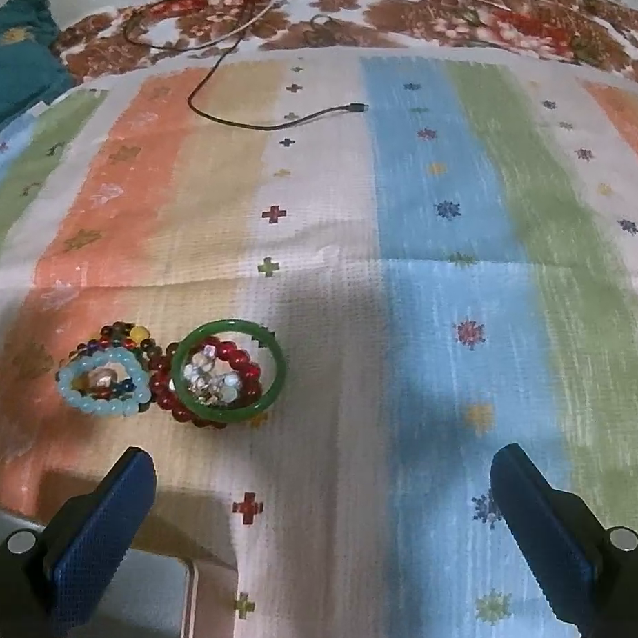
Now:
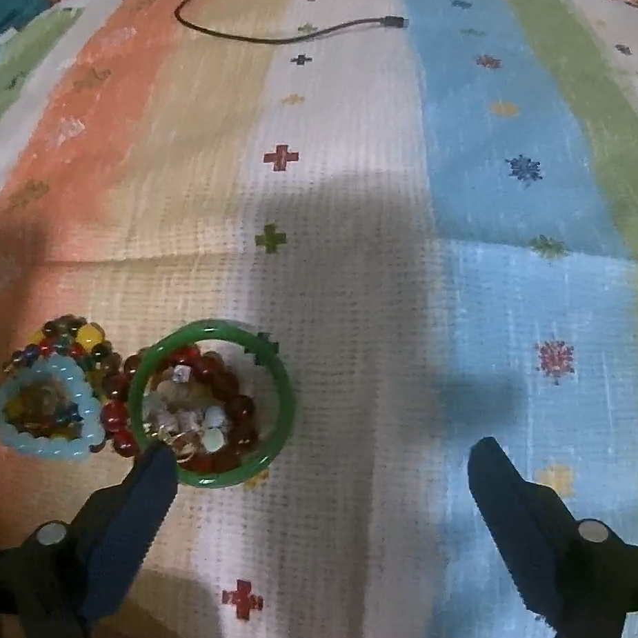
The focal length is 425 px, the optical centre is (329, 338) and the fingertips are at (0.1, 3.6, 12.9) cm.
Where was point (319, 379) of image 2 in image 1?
[303, 352]
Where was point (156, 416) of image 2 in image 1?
[190, 380]
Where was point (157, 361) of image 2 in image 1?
[189, 347]
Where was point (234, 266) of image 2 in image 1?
[244, 285]
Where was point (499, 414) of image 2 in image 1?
[429, 368]
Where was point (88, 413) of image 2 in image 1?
[139, 380]
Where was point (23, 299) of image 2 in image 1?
[83, 312]
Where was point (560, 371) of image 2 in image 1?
[474, 341]
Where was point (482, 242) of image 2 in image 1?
[412, 259]
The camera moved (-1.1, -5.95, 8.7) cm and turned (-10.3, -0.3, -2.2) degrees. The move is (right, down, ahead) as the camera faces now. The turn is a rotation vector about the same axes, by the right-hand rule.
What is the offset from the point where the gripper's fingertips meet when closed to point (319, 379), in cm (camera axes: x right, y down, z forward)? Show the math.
Match in image 1: (303, 352)
Lens distortion: small
Corrected for the turn = (303, 352) rotated by (10.3, 0.3, 2.2) degrees = (306, 274)
Shift in y = 274 - 379 = -105 px
Pixels from centre = 274 - 338 = -64 px
Depth = (focal length * move down - pixels from centre * move ahead) / shift = (425 * (-5.95) - (-64) * 8.7) / (-105) = (-2528.75 - (-556.8)) / (-105) = -1971.95 / (-105) = 18.8 cm
Right of the camera = (x - centre x) * depth / focal length = (319 - 329) * 18.8 / 425 = -0.4 cm
Down from the camera = (y - centre y) * depth / focal length = (379 - 338) * 18.8 / 425 = 1.8 cm
Offset = (right, down, depth) - fingertips = (-0.4, 1.8, 18.8) - (0.1, 3.6, 12.9) = (-0.5, -1.8, 5.9) cm
Between the fingers? no
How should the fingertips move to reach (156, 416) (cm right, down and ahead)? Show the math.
Match in image 1: (190, 380)
Lens distortion: significant, but it mostly cancels in the depth
Corrected for the turn = (190, 380) rotated by (10.3, 0.3, 2.2) degrees = (192, 298)
Shift in y = 298 - 416 = -118 px
Pixels from centre = 298 - 338 = -40 px
Depth = (focal length * move down - pixels from centre * move ahead) / shift = (425 * (-5.95) - (-40) * 8.7) / (-118) = (-2528.75 - (-348)) / (-118) = -2180.75 / (-118) = 18.5 cm
Right of the camera ≈ -8.1 cm
Down from the camera ≈ 3.6 cm
Offset = (right, down, depth) - fingertips = (-8.1, 3.6, 18.5) - (0.1, 3.6, 12.9) = (-8.2, 0.0, 5.6) cm
Between the fingers? no
